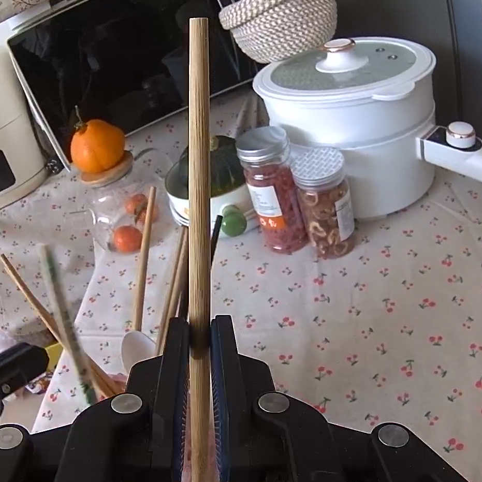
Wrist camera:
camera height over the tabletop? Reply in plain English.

The camera is 32.6 centimeters above the tabletop.

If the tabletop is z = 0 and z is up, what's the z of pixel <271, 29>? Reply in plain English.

Measured up from the tabletop, pixel <271, 29> is at 23.6 centimeters.

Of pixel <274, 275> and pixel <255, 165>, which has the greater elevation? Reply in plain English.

The one that's higher is pixel <255, 165>.

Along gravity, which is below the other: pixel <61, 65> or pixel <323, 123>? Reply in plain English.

The one that's lower is pixel <323, 123>.

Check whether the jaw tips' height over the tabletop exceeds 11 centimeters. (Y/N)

Y

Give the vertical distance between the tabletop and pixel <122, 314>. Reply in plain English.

Relative to the tabletop, the height of pixel <122, 314> is 0.0 centimeters.

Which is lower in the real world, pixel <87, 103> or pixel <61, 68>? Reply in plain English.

Of pixel <87, 103> and pixel <61, 68>, pixel <87, 103> is lower.

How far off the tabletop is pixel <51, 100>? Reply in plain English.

Pixel <51, 100> is 23.9 centimeters above the tabletop.

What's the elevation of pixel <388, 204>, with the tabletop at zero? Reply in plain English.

Relative to the tabletop, the height of pixel <388, 204> is 3.0 centimeters.

